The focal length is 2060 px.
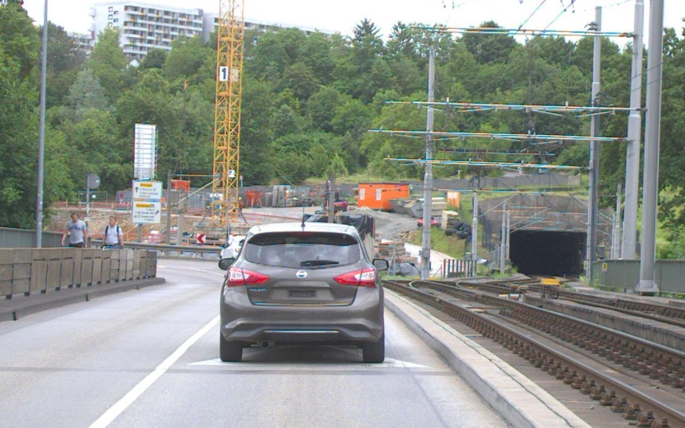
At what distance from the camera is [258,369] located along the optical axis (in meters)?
20.8

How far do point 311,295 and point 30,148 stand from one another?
116 ft

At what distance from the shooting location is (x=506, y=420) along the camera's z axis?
15.7m

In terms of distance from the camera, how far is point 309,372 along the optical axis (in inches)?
794

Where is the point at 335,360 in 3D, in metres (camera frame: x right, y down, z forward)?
(-0.07, 1.55, 21.99)

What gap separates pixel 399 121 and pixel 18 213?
49.8 feet

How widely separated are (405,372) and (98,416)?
17.7 feet

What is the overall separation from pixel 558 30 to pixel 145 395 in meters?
50.7

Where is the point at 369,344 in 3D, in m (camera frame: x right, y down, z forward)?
(0.29, 1.37, 21.79)

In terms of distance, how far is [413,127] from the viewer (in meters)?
66.2

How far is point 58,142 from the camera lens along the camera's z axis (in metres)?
57.1

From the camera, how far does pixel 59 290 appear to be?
3678 centimetres

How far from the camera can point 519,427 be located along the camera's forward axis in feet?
49.8

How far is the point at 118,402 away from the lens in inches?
658

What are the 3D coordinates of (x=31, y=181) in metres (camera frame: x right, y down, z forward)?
(-8.26, -0.85, 54.70)

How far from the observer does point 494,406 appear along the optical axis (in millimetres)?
17046
